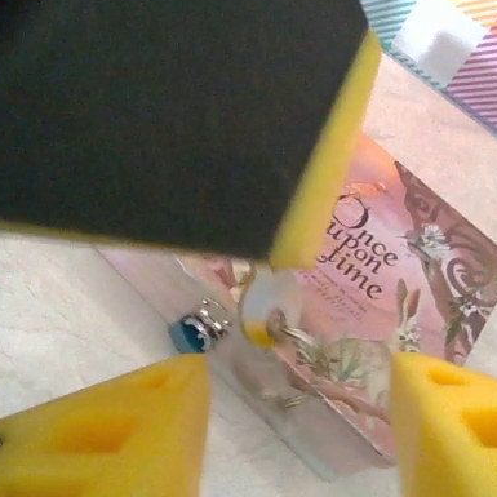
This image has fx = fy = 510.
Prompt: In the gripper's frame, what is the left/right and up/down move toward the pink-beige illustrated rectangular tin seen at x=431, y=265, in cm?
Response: Right by 9.0 cm; down by 11.7 cm

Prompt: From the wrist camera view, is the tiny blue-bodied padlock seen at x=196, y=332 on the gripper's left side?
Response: Yes

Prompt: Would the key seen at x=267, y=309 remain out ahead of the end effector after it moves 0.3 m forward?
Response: No

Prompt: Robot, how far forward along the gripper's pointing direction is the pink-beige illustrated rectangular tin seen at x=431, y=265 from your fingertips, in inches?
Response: 8.1 in

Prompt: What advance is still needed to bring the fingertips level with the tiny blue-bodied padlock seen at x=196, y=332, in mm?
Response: 158 mm

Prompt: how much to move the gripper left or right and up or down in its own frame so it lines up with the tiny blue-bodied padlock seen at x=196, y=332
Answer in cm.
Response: Left by 5.6 cm; down by 13.1 cm

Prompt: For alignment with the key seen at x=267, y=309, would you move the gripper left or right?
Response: Left

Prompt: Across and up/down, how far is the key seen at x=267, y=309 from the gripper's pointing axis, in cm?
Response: Left by 1.4 cm; down by 10.7 cm

